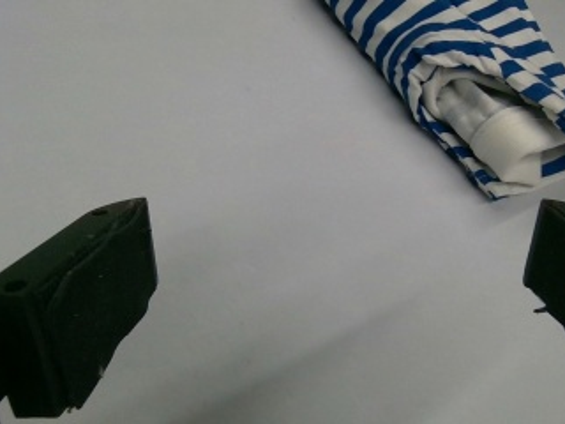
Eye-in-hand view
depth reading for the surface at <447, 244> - 17.1 centimeters
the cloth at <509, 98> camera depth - 18.7 centimeters
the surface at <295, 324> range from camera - 13.8 centimeters
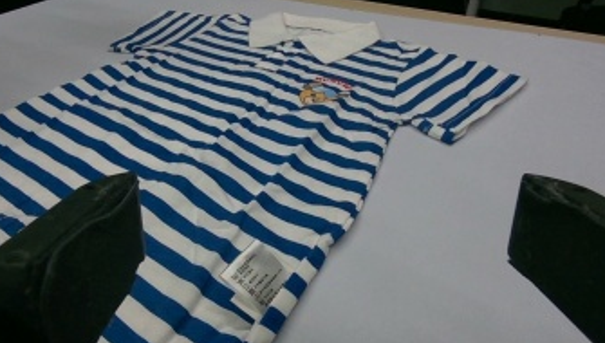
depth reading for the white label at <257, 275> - 17.1 centimeters
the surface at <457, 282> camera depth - 18.3 centimeters
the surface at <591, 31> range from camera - 90.7 centimeters
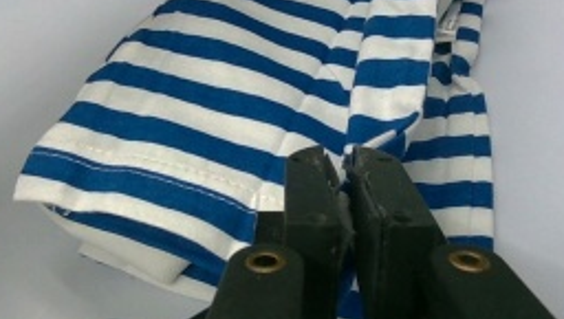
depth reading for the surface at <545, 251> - 12.4 centimeters
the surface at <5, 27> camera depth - 34.0 centimeters
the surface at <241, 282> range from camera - 6.8 centimeters
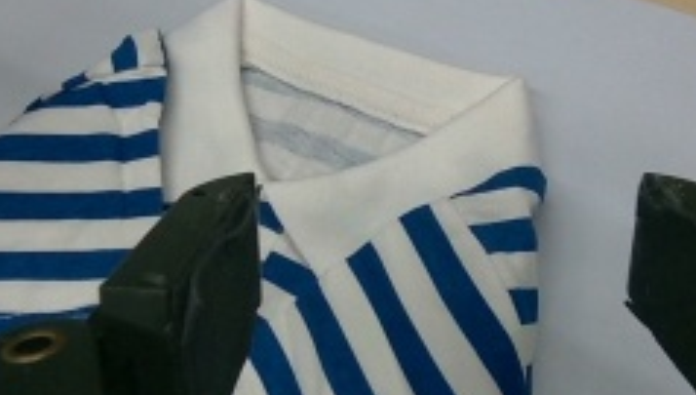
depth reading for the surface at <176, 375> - 7.0 centimeters
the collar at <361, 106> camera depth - 20.7 centimeters
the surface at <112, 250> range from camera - 20.0 centimeters
